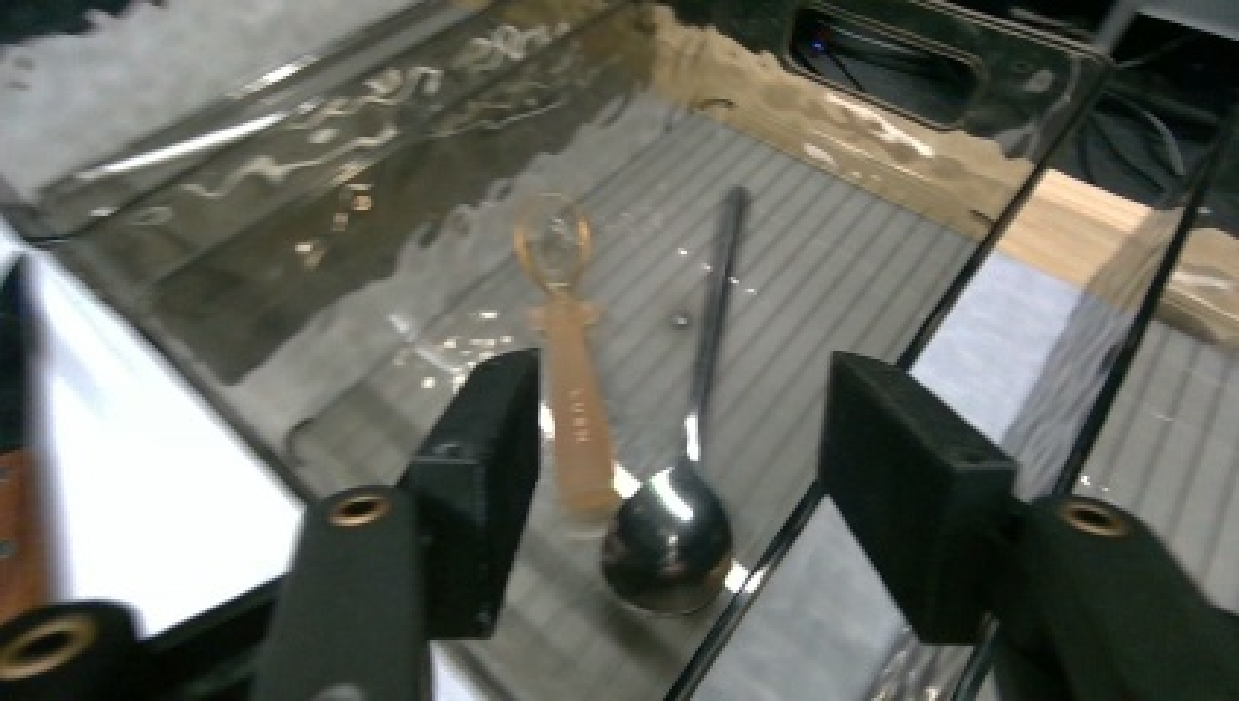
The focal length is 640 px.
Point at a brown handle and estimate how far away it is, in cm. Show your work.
Position in the image: (582, 433)
Opposite edges: (553, 409), (599, 403)
Span in the image = sqrt((599 - 553)^2 + (409 - 403)^2) = 46 px
True span ≈ 1.6 cm
Depth = focal length * true span / span in the image = 640 * 1.6 / 46 = 22.3 cm
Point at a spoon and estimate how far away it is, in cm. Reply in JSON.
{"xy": [667, 533], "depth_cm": 17.4}
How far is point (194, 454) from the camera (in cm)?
21.3
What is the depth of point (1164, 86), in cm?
133.8
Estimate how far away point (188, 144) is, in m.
0.300
